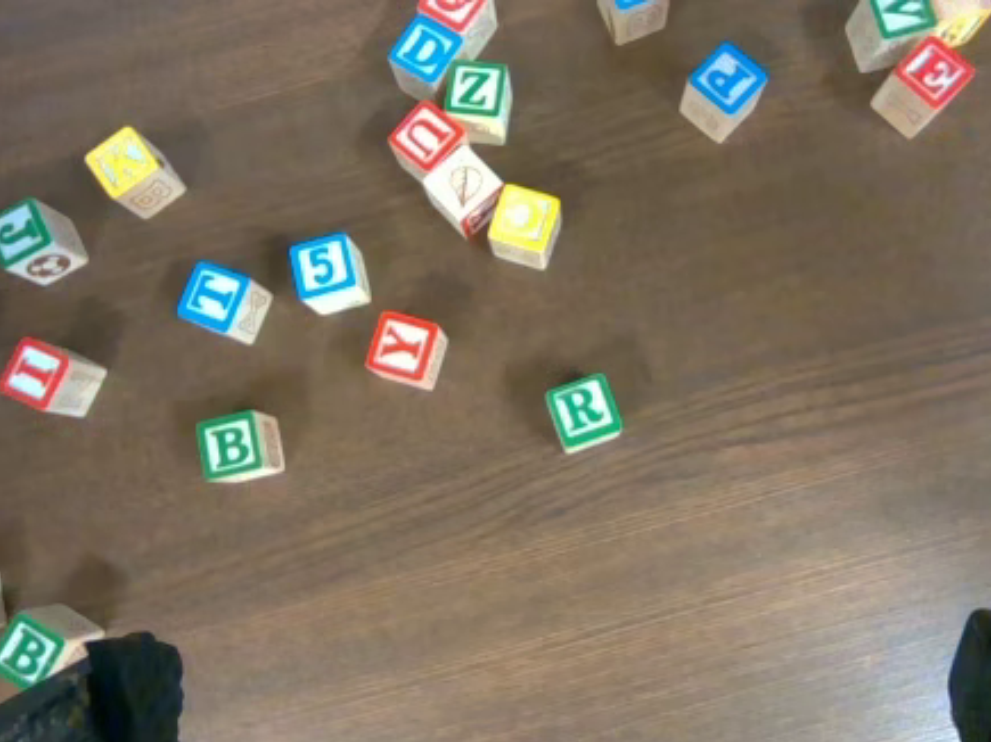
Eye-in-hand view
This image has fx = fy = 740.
Question: If this photo were flipped upside down, would the yellow-faced cube seen at 525,231 appear above the blue-faced cube seen at 727,83?
Answer: Yes.

Question: Looking through the back of a transparency of this image, is the yellow-faced cube seen at 525,231 on the right or left of the blue-faced cube seen at 727,83?
Answer: Right.

Question: Were the photo printed and hung upside down on a wall, which of the blue-faced cube seen at 727,83 or the yellow-faced cube seen at 525,231 would be seen nearer the floor?
Answer: The blue-faced cube.

Question: Which object has less sideways clearance from the picture's left border, the blue-faced cube seen at 727,83 or the yellow-faced cube seen at 525,231?
Answer: The yellow-faced cube.

